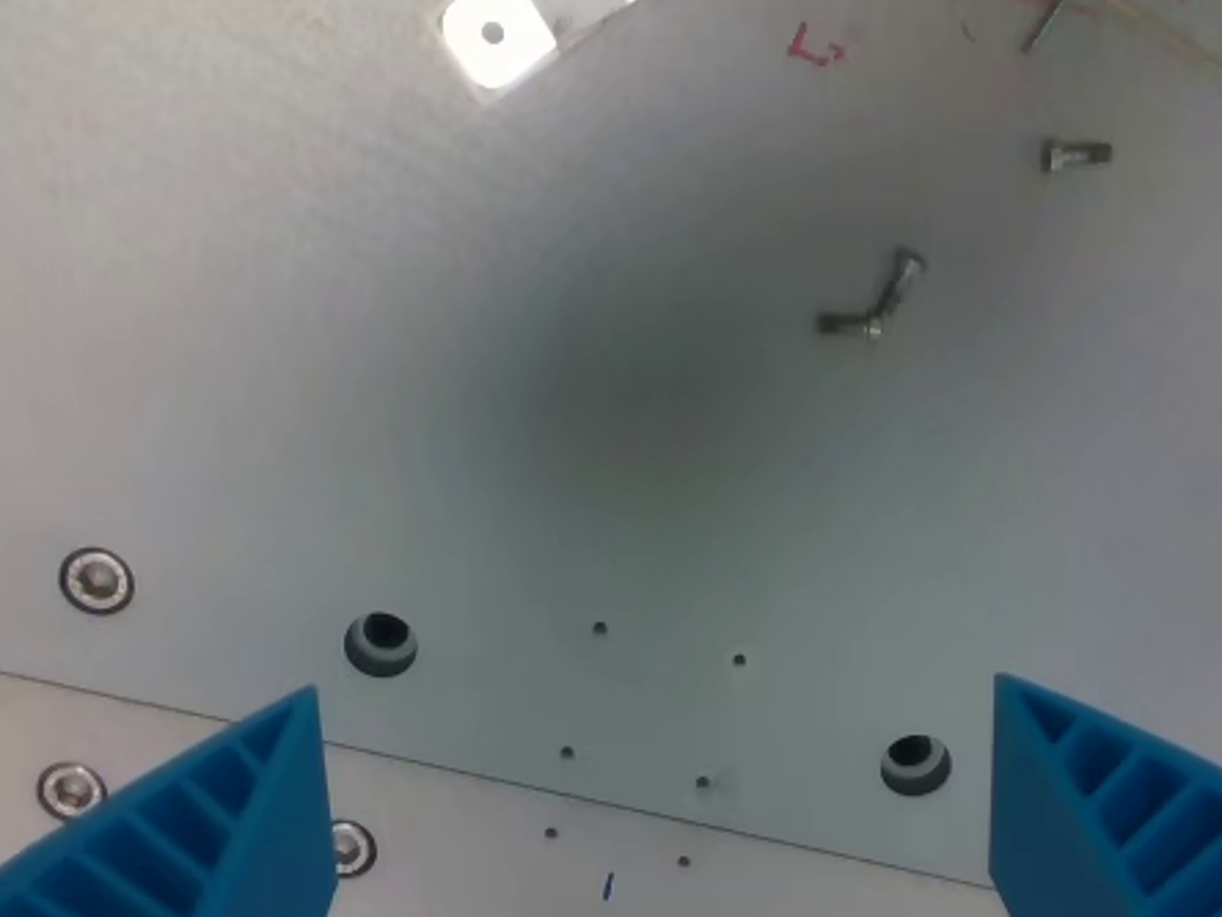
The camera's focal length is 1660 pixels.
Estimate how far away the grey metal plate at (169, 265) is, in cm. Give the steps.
Real size ~ 15.7 cm
Edges: (635, 9), (635, 805)
Apparent size = 805 - 9 = 796 px
Depth = focal length * real size / apparent size = 1660 * 15.7 / 796 = 32.7 cm
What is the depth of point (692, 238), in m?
0.30
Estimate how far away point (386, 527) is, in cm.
32.2
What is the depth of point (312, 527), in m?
0.32
